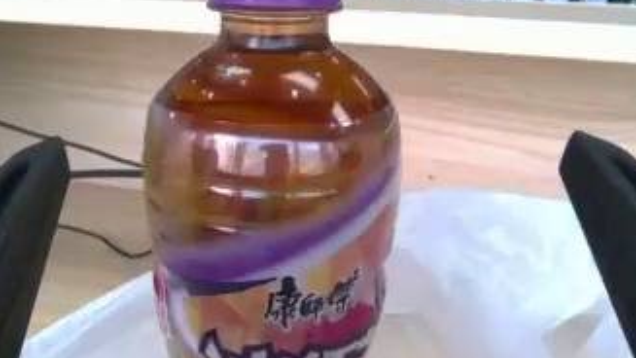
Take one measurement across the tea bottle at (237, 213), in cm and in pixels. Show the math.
Real size ≈ 5.4 cm
Edges: (146, 213), (397, 213)
Size in pixels = 397 − 146 = 251 px
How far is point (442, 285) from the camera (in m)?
0.216
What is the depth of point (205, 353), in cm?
13.9
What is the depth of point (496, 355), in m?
0.202
